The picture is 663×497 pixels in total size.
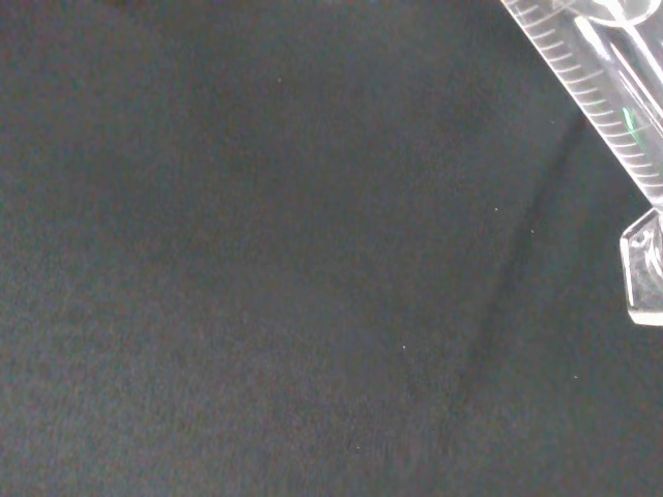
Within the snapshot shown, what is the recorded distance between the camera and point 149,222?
24.8 centimetres

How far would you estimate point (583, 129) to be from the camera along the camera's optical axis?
26.4cm

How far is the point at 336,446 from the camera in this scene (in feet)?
0.822

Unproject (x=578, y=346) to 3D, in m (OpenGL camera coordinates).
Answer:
(0.100, -0.040, -0.260)

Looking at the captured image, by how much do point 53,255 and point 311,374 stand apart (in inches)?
4.30

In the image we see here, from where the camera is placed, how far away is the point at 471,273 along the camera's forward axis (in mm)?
258

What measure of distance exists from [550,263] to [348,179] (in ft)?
0.295

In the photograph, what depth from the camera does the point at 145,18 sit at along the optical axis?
0.251m

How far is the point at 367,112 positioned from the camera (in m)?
0.257

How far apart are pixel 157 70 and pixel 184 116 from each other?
2.1 centimetres

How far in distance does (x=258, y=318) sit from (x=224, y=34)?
0.114 meters

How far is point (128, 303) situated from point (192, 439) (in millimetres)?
58

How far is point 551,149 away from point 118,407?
0.201m

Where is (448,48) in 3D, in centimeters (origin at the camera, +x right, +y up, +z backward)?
(4.6, 8.3, -26.1)

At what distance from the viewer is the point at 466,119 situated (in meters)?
0.260

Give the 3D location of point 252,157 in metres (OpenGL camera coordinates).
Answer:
(-0.033, 0.037, -0.252)

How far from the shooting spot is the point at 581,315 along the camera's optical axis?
0.857 feet

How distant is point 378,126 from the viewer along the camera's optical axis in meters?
0.257
